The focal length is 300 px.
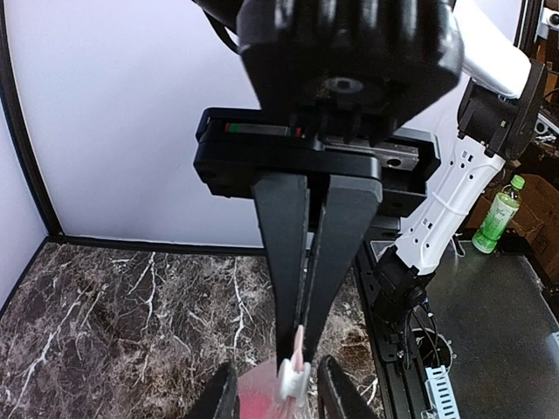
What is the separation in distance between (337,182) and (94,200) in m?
0.654

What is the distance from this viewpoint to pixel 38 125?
482 mm

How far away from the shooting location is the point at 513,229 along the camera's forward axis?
0.697 m

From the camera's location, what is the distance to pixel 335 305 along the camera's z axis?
51.2 cm

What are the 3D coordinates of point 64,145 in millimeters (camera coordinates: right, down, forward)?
(-438, -138, 516)

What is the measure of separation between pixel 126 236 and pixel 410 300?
62.0cm

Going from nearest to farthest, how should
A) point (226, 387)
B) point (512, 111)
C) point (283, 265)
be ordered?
point (226, 387) → point (283, 265) → point (512, 111)

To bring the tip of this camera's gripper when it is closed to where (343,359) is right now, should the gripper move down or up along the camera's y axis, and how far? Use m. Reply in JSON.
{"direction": "down", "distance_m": 0.181}

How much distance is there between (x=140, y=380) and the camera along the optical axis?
37.2 cm

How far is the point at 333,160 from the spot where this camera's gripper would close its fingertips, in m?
0.076

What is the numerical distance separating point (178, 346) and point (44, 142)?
50.4 cm

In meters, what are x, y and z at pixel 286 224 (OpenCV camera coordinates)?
(0.005, 0.005, 0.104)

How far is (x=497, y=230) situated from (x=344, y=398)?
2.412 ft

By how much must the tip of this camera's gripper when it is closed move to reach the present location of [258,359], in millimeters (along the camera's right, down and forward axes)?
(-23, 175, 332)

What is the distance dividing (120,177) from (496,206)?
843 mm

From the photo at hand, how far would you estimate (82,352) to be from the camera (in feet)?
1.276

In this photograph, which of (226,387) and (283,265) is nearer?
(226,387)

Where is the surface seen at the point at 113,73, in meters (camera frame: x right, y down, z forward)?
(-0.281, -0.243, 0.443)

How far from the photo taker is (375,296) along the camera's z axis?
1.697 feet

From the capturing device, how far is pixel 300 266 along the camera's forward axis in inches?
4.05

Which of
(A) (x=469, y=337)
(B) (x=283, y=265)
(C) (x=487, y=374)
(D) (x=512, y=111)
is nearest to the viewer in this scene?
(B) (x=283, y=265)

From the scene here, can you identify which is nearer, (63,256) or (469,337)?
(469,337)

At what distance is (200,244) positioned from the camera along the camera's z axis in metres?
0.679

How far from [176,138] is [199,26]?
20.8 centimetres

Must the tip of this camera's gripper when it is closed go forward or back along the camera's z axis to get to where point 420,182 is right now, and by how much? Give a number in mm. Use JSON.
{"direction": "forward", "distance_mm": 29}

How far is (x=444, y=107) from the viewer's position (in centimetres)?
49.9

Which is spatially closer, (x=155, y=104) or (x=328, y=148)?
(x=328, y=148)
